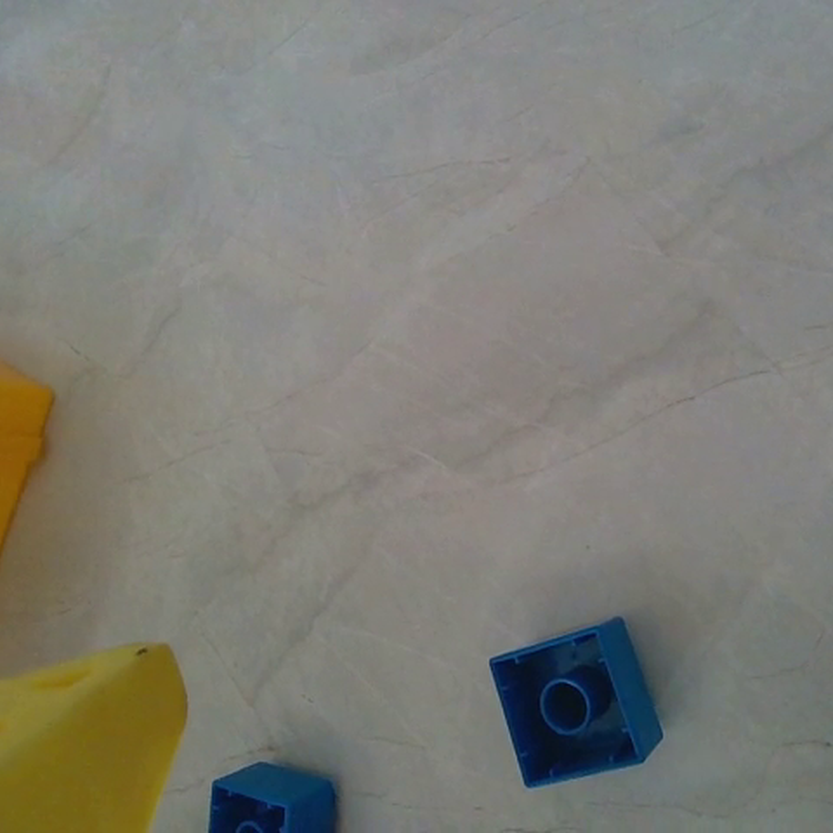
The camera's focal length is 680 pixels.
1. which way sideways does the orange bin at pixel x=6, y=408 need to go in the picture to line up with the gripper?
right
2. Measured from the camera, is the blue brick at pixel x=573, y=693 farther or closer than the orange bin at pixel x=6, y=408?
closer
3. Going by the image alone, is the blue brick at pixel x=573, y=693 on the right or the left of the orange bin at pixel x=6, y=408?
right
4. With the orange bin at pixel x=6, y=408 as the fixed target, is the blue brick at pixel x=573, y=693 moved down or up in the image?
up
